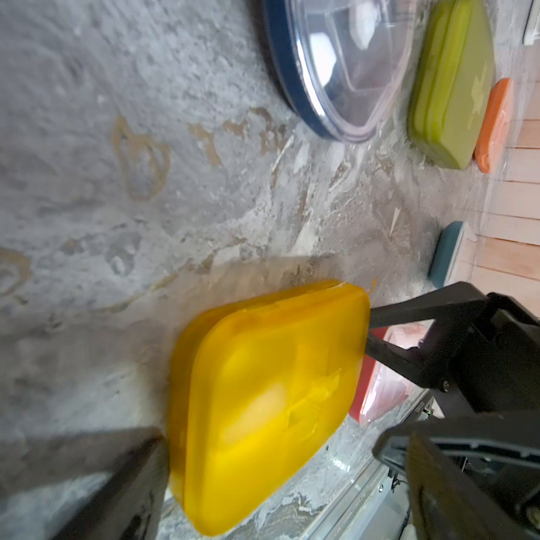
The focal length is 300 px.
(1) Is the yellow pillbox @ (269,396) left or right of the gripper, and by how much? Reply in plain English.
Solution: 5 mm left.
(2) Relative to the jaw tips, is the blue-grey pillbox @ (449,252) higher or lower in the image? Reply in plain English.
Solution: The blue-grey pillbox @ (449,252) is higher in the image.
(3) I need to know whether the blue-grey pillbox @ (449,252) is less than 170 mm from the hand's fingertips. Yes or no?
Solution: no
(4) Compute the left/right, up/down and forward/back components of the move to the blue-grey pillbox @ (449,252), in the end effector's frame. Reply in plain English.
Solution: It's 158 mm right, 25 mm down and 209 mm forward in the gripper's frame.
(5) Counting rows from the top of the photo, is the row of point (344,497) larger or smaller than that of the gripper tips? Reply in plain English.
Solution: The row number is larger for point (344,497).
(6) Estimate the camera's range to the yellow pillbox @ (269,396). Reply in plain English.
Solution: The depth is 99 mm.
